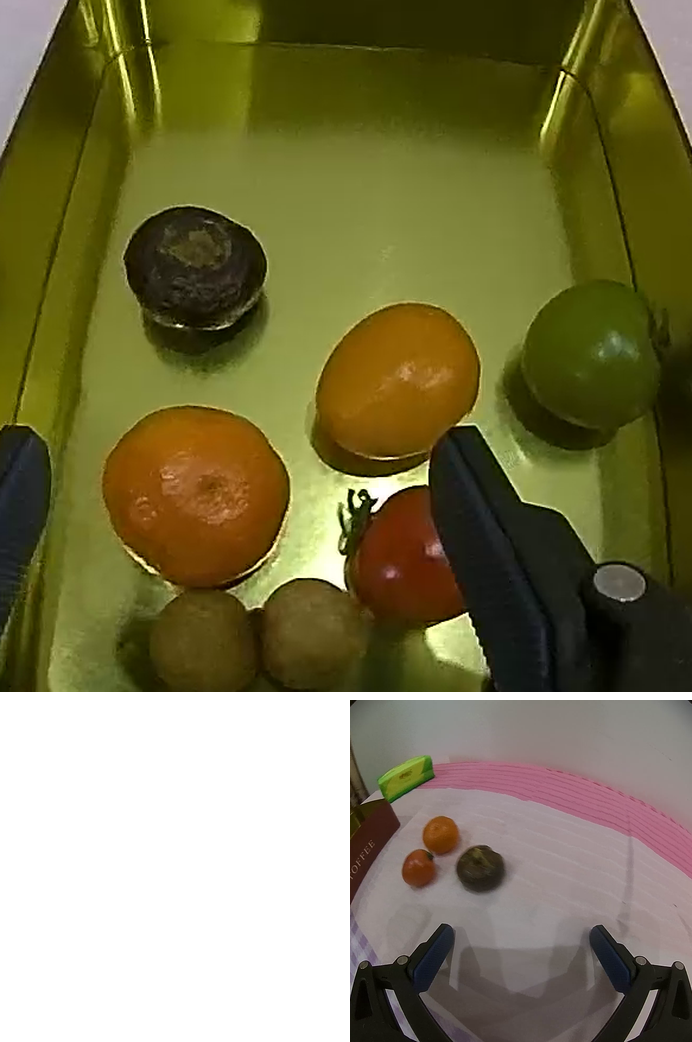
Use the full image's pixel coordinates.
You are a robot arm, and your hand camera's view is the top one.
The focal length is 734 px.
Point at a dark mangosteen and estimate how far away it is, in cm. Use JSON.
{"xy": [196, 266], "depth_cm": 18.4}
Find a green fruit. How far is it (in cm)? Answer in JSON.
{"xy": [591, 352], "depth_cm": 15.8}
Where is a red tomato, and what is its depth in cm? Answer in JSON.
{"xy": [401, 560], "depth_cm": 14.1}
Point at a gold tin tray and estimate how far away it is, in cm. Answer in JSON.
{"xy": [365, 2], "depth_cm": 23.4}
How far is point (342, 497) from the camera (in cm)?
17.2
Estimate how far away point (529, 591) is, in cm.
7.4
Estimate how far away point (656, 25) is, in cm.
26.2
